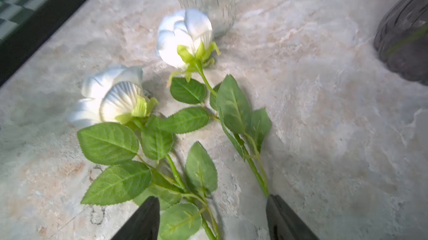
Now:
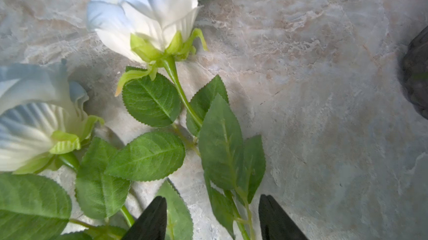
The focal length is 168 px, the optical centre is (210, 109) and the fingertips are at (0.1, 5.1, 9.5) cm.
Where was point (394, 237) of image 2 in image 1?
[411, 184]
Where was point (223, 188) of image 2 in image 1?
[234, 131]
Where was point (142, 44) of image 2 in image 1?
[182, 50]
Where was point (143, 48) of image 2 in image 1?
[183, 53]
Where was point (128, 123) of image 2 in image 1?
[172, 109]
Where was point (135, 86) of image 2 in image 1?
[177, 85]
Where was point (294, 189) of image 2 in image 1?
[298, 145]
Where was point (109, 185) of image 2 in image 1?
[160, 139]
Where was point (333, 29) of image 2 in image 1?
[312, 35]
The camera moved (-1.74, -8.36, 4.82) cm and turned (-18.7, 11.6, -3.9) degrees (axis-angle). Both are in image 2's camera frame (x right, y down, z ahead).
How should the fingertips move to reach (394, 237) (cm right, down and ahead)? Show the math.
Same point in image 1: (411, 184)
Lens distortion: small
Without the rotation = (411, 184) rotated by (18.7, -11.6, 3.9) degrees = (330, 127)
Shift in y = 127 - 237 = -110 px
Pixels from centre = 127 - 109 = 18 px
Depth = (focal length × move down - pixels from centre × move ahead) / shift = (168 × (-8.36) - 18 × 4.82) / (-110) = (-1404.48 - 86.76) / (-110) = -1491.24 / (-110) = 13.6 cm
Right of the camera ≈ 14.9 cm
Down from the camera ≈ 9.8 cm
From the fingertips = (right, down, depth) - fingertips = (14.9, 9.8, 13.6) - (0.1, 5.1, 9.5) = (14.8, 4.7, 4.1) cm
Between the fingers? no
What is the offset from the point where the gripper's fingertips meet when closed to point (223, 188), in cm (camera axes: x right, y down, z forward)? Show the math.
Same point in image 1: (234, 131)
Lens distortion: small
Without the rotation = (234, 131) rotated by (18.7, -11.6, 3.9) degrees = (200, 76)
Shift in y = 76 - 188 = -112 px
Pixels from centre = 76 - 109 = -33 px
Depth = (focal length × move down - pixels from centre × move ahead) / shift = (168 × (-8.36) - (-33) × 4.82) / (-112) = (-1404.48 - (-159.06)) / (-112) = -1245.42 / (-112) = 11.1 cm
Right of the camera ≈ 0.9 cm
Down from the camera ≈ 4.9 cm
From the fingertips = (right, down, depth) - fingertips = (0.9, 4.9, 11.1) - (0.1, 5.1, 9.5) = (0.8, -0.2, 1.6) cm
Between the fingers? no
